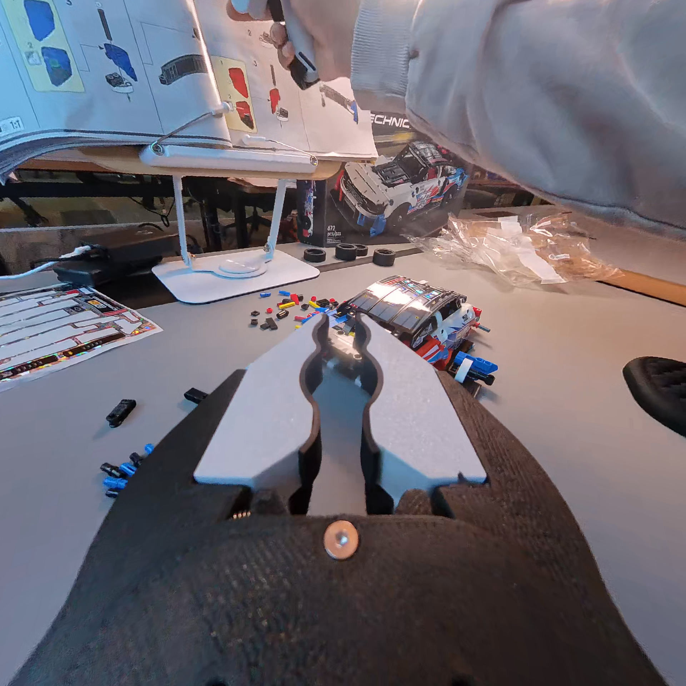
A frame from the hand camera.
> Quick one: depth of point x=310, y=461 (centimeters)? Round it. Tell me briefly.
Point x=310, y=461 lies at roughly 7 centimeters from the camera.
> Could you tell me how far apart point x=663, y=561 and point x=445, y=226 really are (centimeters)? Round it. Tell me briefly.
In the real scene, point x=663, y=561 and point x=445, y=226 are separated by 72 centimeters, point to point.
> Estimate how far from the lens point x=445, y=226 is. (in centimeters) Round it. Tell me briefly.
Relative to the camera, point x=445, y=226 sits at a depth of 75 centimeters.
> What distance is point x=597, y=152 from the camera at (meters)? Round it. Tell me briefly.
Point x=597, y=152 has a depth from the camera of 0.21 meters.
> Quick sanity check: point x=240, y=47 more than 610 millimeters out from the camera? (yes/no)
no
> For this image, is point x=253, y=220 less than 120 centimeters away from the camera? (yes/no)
no
